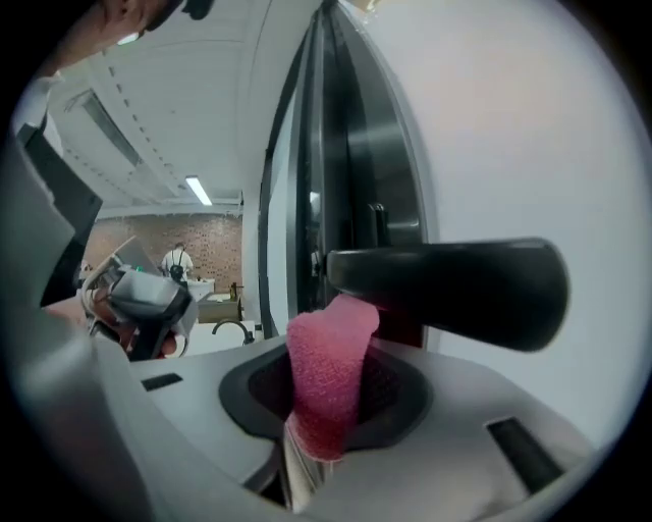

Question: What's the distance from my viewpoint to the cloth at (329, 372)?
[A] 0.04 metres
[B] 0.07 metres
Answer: [B] 0.07 metres

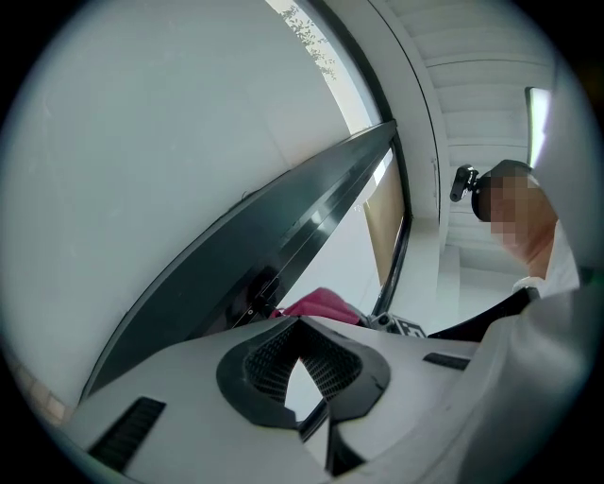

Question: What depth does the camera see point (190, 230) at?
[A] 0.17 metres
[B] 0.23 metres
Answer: [A] 0.17 metres

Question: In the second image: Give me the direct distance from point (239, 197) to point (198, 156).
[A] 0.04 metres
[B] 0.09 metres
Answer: [B] 0.09 metres

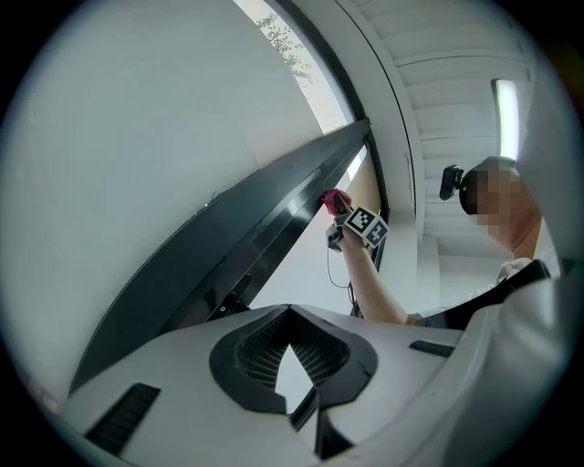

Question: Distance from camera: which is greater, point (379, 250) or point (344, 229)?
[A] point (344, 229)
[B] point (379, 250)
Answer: [B] point (379, 250)

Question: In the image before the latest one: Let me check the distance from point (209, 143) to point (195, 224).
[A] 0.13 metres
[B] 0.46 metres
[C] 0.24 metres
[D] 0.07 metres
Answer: [A] 0.13 metres

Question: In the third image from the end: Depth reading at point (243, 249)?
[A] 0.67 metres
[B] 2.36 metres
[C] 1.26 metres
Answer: [B] 2.36 metres

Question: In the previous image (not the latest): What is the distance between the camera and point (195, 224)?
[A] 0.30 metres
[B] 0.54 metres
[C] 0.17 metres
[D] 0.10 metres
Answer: [C] 0.17 metres

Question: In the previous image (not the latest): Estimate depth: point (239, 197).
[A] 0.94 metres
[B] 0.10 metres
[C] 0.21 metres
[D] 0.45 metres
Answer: [C] 0.21 metres

